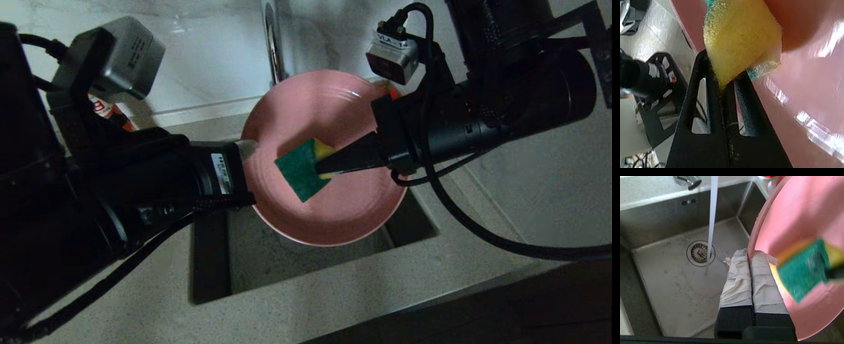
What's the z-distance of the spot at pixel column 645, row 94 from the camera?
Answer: 57.5 cm
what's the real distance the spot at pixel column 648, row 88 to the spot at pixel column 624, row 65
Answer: 8.8 cm
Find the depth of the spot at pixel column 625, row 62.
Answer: 50.4 cm
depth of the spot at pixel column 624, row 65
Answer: 49.9 cm
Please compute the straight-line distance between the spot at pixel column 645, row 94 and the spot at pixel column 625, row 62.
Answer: 10.0 cm
